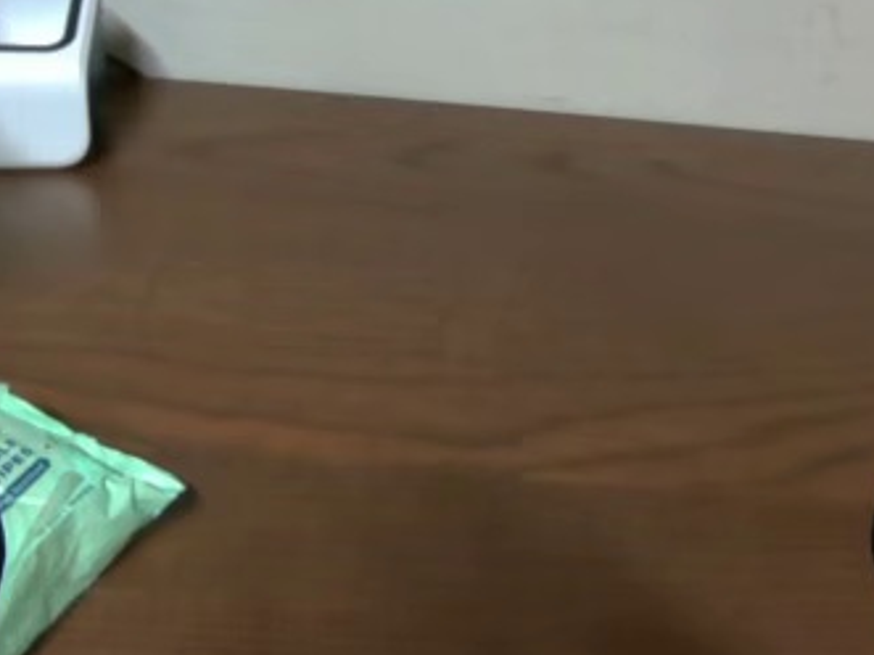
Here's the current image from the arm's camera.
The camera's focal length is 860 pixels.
Q: whats the distance gripper tips -> the packet at (77, 492)
A: approx. 20 cm
